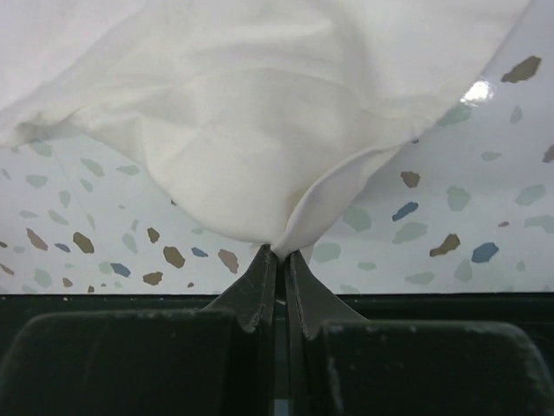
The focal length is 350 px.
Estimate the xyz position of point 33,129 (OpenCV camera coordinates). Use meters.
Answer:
(-0.146, -0.047, 0.210)

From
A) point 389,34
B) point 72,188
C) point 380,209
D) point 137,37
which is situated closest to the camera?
point 389,34

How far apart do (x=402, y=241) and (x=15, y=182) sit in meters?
0.257

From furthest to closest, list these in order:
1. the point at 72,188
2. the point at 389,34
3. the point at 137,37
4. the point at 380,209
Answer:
1. the point at 72,188
2. the point at 380,209
3. the point at 137,37
4. the point at 389,34

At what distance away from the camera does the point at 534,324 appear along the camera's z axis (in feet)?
0.674

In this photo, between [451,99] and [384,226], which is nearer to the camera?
[451,99]

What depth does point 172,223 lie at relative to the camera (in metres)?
0.228

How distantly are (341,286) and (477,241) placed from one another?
8.6 centimetres

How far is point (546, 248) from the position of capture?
0.187 meters

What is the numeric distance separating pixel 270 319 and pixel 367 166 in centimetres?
12.0

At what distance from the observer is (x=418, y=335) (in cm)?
3.2

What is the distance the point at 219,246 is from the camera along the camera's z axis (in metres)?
0.230

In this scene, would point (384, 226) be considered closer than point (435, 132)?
No

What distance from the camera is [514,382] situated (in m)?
0.029

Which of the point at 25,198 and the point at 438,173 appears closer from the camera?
the point at 438,173

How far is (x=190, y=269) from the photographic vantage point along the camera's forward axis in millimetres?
246

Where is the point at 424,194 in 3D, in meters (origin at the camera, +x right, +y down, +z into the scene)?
(0.079, -0.007, 0.185)

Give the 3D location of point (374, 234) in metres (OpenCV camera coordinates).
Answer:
(0.058, 0.016, 0.203)

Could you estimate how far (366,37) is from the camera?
0.493 ft

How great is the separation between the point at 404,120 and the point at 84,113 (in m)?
0.171

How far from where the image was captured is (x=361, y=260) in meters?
0.214

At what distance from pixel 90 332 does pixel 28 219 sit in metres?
0.274

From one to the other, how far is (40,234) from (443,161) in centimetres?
27.7
